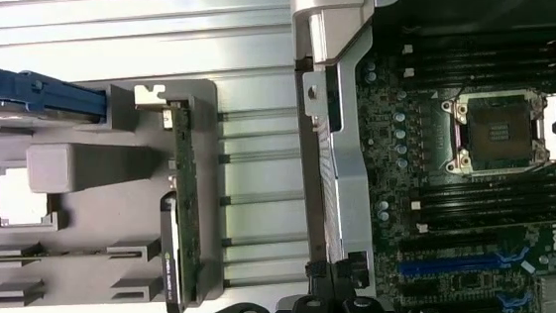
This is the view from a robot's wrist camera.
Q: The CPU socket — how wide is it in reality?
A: 8.4 centimeters
